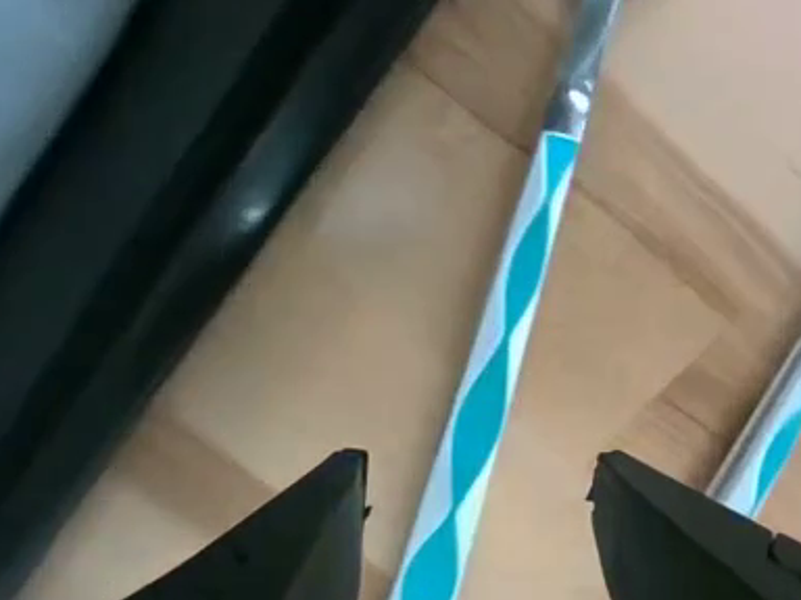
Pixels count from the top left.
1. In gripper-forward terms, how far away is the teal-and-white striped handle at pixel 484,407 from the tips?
2.7 cm
